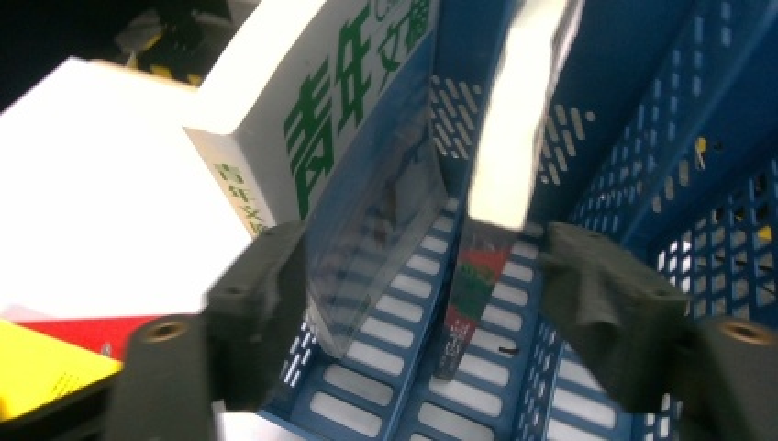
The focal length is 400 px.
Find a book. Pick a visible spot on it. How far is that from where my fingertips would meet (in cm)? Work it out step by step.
Where the fingertips would meet: at (419, 244), depth ≈ 11.2 cm
Book: at (544, 24), depth ≈ 15.5 cm
Ahead = object depth − fingertip depth = 15.5 − 11.2 = 4.3 cm
Right of the fingertips ≈ 5.2 cm
Down from the fingertips ≈ -8.3 cm
Straight-line distance = √(ahead² + right² + down²) = √(4.3² + 5.2² + (-8.3)²) = 10.7 cm
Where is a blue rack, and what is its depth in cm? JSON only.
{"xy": [657, 173], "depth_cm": 17.6}
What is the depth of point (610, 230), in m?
0.221
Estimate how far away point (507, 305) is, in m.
0.346
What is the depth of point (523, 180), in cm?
11.5
